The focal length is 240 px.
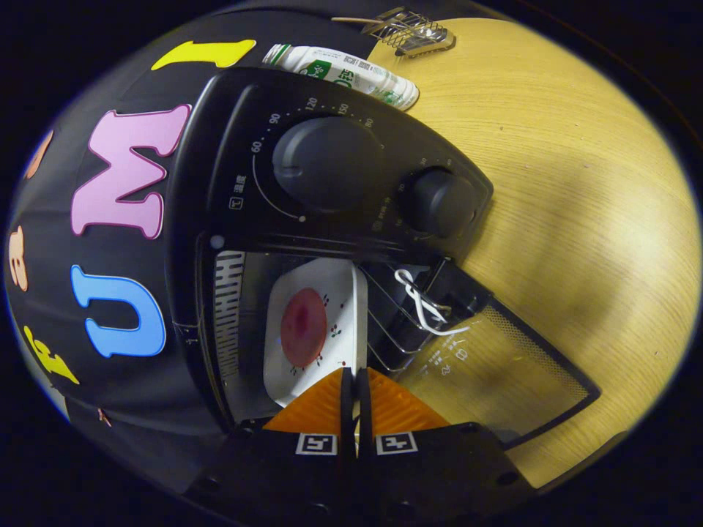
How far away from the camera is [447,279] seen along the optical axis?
0.460 feet

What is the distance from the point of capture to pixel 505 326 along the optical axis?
0.477 ft

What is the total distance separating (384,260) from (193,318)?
93mm

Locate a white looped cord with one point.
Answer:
(420, 303)

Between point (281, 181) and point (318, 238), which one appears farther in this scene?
point (318, 238)

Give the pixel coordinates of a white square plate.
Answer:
[329, 293]

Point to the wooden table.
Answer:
(578,183)

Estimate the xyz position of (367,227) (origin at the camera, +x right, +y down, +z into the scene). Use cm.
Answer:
(0.7, -1.8, 10.0)

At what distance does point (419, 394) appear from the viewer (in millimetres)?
200

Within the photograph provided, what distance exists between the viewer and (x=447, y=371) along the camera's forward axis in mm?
180

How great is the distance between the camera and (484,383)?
0.484 ft

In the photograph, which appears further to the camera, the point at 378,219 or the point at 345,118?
the point at 378,219

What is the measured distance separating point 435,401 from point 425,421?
14.1 cm

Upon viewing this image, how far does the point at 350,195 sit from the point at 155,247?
0.582 metres

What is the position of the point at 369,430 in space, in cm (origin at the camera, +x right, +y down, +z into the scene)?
(0.7, 7.5, 7.2)

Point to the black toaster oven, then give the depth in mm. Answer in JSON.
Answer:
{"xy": [226, 146], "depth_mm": 57}

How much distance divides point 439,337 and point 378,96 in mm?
307

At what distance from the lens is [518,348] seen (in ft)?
0.433

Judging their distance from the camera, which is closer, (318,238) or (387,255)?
(318,238)

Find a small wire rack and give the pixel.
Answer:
(414, 31)

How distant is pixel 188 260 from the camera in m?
0.070

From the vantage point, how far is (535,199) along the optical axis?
0.133 m
